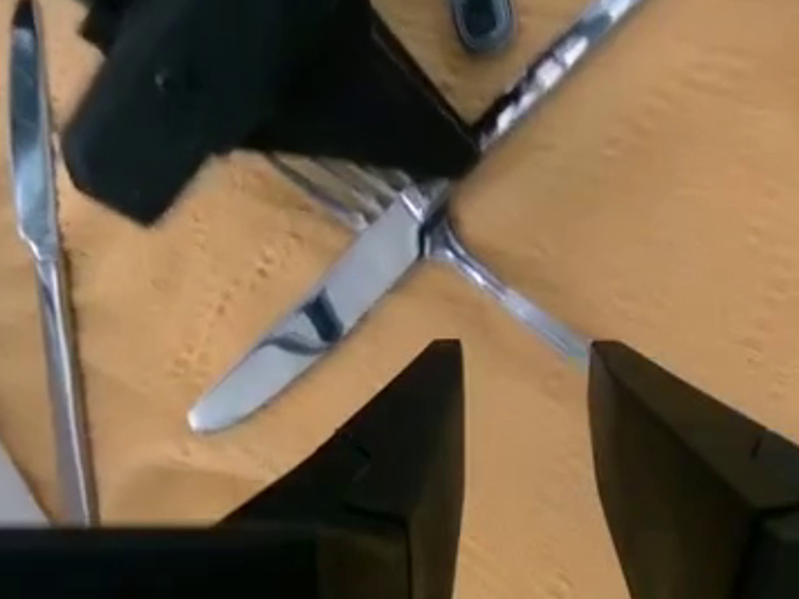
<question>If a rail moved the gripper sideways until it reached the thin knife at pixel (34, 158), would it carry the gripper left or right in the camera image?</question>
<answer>Left.</answer>
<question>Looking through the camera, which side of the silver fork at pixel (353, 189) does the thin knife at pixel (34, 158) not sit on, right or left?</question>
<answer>Right.</answer>
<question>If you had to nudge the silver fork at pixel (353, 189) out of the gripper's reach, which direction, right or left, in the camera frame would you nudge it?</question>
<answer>Left.</answer>
